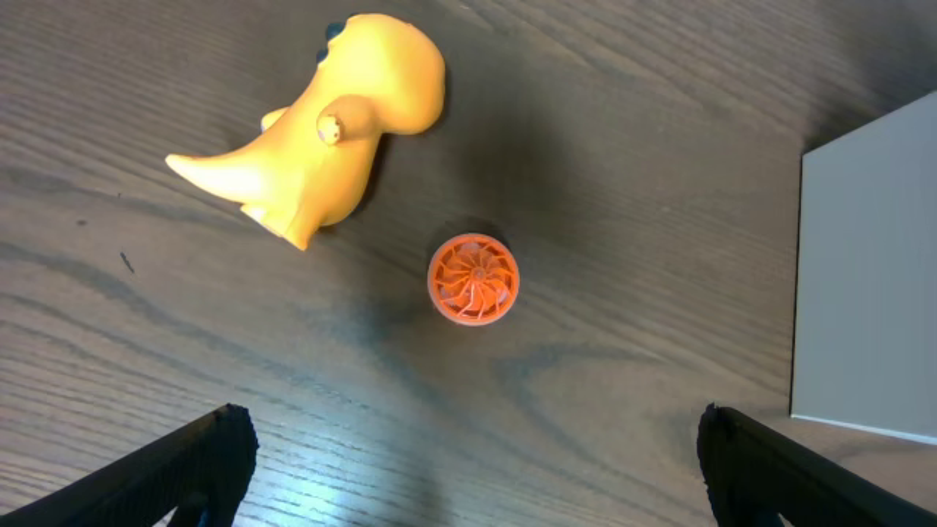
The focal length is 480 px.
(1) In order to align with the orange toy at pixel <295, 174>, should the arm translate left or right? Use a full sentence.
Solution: To bring the tool in line with the orange toy at pixel <295, 174>, nudge it left.
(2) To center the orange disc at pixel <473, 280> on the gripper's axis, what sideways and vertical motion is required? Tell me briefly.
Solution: It's 1 mm right and 50 mm down.
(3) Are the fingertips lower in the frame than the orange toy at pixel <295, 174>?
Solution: Yes.
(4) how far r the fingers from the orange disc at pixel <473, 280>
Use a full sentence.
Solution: The gap from the gripper tips to the orange disc at pixel <473, 280> is around 166 mm.
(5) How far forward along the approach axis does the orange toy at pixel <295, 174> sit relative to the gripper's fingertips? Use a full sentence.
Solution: The axial distance from the jaws to the orange toy at pixel <295, 174> is 149 mm.
